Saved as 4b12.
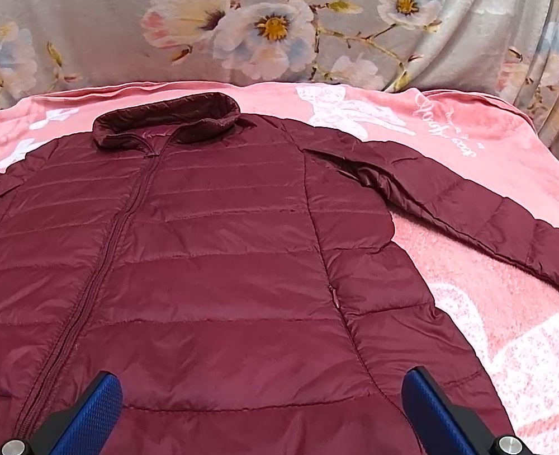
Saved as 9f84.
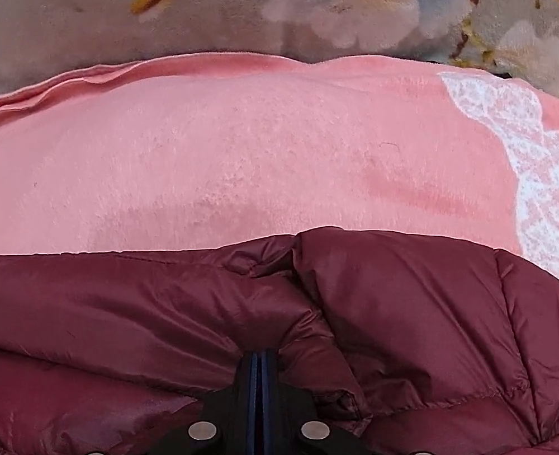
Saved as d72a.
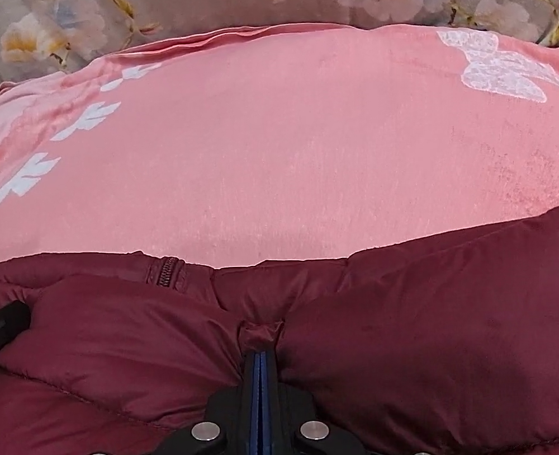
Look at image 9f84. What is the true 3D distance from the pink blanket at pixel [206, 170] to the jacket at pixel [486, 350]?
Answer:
0.16 m.
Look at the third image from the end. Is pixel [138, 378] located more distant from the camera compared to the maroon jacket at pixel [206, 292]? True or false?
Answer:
False.
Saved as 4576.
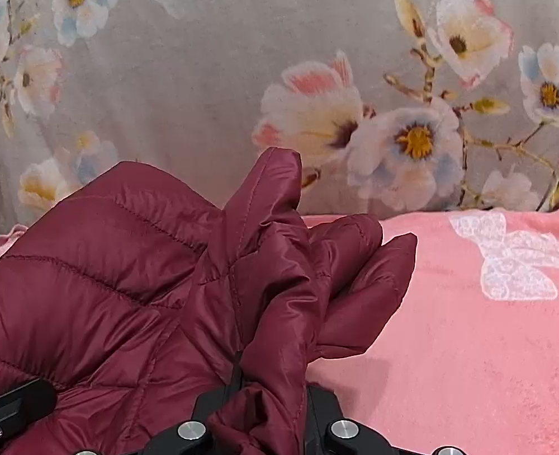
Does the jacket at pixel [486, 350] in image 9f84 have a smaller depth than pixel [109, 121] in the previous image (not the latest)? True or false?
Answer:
True.
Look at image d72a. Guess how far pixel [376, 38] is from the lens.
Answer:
0.45 m.
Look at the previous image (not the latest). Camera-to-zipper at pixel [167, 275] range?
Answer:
0.15 m.
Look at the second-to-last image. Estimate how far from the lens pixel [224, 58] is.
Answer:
0.49 m.
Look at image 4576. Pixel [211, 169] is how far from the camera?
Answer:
0.58 m.
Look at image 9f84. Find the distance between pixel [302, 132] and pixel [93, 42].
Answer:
0.23 m.
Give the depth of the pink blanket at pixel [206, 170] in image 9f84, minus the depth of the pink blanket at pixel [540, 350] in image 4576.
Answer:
-0.06 m.
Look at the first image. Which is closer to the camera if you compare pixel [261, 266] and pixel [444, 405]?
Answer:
Pixel [444, 405].
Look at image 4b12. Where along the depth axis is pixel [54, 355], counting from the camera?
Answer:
0.16 m.
